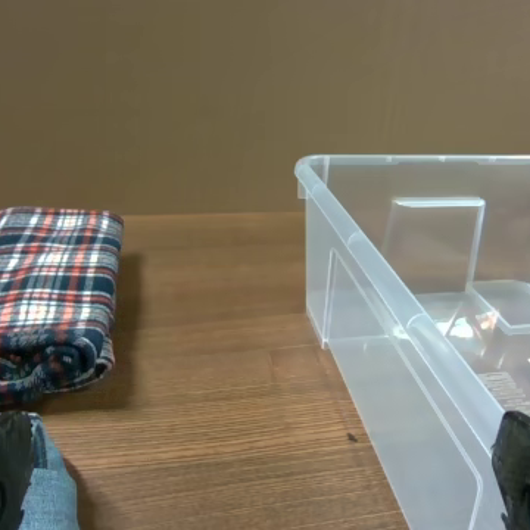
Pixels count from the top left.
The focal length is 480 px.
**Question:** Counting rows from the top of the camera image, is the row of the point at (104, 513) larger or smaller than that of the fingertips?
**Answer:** The row number is larger for the point at (104, 513).

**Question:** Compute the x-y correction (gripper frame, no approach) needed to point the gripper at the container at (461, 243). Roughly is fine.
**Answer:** It's 18 cm right and 11 cm down.

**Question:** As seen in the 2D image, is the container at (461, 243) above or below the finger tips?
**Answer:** In the 2D image, the container at (461, 243) is above the finger tips.

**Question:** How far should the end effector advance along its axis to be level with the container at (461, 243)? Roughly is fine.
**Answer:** 35 cm ahead.

